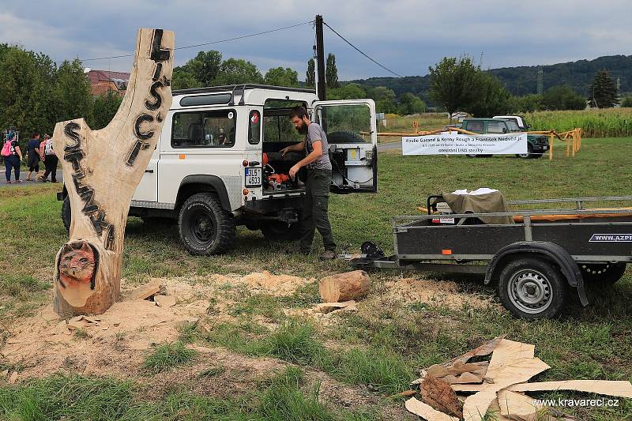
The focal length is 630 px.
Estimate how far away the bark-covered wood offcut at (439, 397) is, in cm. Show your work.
Opposite edges: (420, 386), (463, 404)
Actual size ≈ 27.8 cm
Apparent size = √((463 − 420)² + (404 − 386)²) = 47 px
Depth = focal length × actual size ÷ apparent size = 630 × 27.8 ÷ 47 = 372.6 cm
